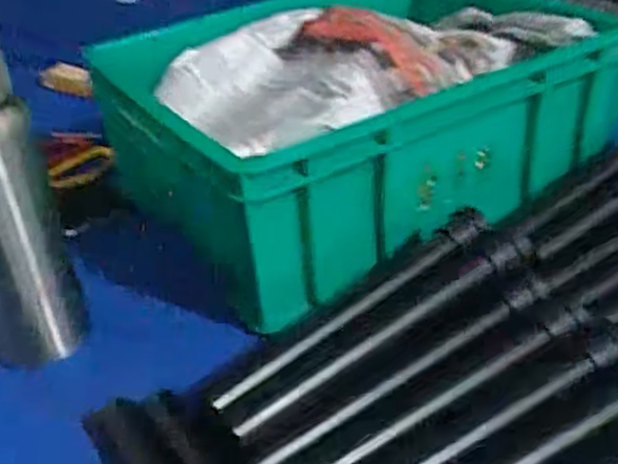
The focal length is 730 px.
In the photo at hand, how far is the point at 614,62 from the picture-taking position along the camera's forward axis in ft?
1.986

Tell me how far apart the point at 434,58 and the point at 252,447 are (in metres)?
0.358

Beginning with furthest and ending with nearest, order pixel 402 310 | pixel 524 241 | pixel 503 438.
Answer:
pixel 524 241 > pixel 402 310 > pixel 503 438

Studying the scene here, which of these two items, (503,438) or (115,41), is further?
(115,41)

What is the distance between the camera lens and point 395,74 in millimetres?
579

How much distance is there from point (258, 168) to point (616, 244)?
286mm

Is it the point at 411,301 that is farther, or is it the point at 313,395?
the point at 411,301

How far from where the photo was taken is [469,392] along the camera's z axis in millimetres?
453

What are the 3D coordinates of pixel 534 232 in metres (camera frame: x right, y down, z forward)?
(0.169, 0.000, 0.542)

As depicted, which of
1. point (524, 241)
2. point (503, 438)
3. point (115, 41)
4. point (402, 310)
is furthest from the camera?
point (115, 41)

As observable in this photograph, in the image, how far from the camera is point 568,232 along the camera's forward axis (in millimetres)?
550

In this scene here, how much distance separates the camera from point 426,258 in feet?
1.694

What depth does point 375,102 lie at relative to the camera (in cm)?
58.3

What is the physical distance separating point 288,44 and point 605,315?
0.379 metres

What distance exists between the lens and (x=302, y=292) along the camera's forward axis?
55.0 cm

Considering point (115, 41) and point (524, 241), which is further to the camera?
point (115, 41)

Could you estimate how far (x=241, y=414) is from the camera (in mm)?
430

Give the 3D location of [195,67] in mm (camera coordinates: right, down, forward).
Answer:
(-100, -145, 646)

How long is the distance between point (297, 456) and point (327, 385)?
48 millimetres

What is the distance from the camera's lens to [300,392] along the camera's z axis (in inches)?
17.23

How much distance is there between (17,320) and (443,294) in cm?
29.8

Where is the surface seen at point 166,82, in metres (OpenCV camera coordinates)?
(-0.129, -0.135, 0.661)

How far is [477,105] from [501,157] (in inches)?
2.70
